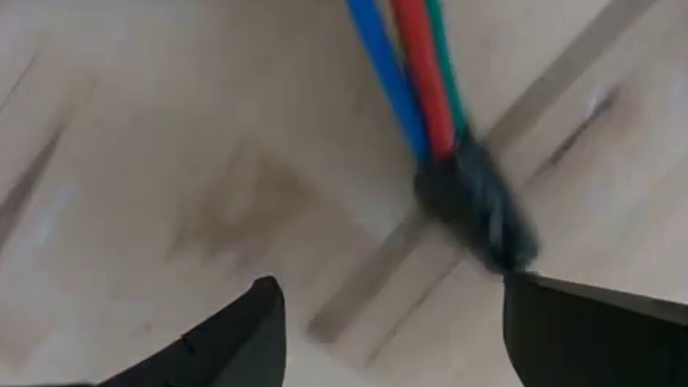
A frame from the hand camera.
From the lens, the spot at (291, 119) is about 4 inches away.
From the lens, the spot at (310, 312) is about 5 inches away.
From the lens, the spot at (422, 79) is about 4 inches away.
